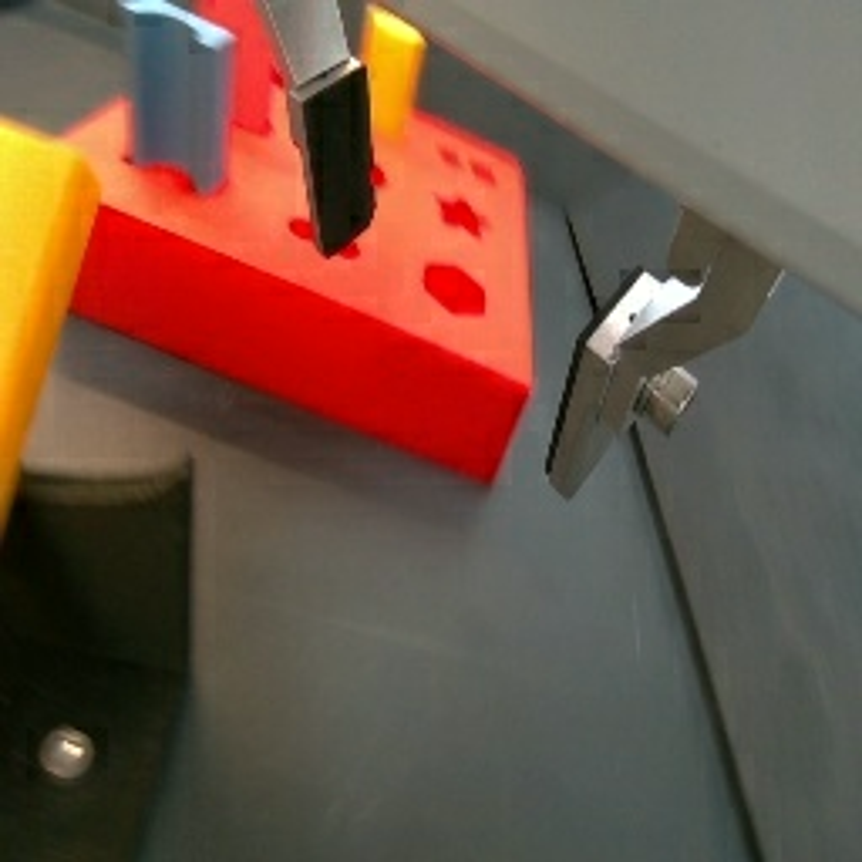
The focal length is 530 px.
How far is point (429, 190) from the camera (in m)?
0.33
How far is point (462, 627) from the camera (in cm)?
21.4
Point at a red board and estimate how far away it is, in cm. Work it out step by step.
Location: (419, 338)
Endpoints: (76, 144), (531, 330)
Span in pixels = √((531 - 76)² + (330 - 144)²) = 492 px
Actual span ≈ 22.1 cm
Depth = focal length · actual span / span in pixels = 530 · 22.1 / 492 = 23.8 cm
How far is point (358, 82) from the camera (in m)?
0.13
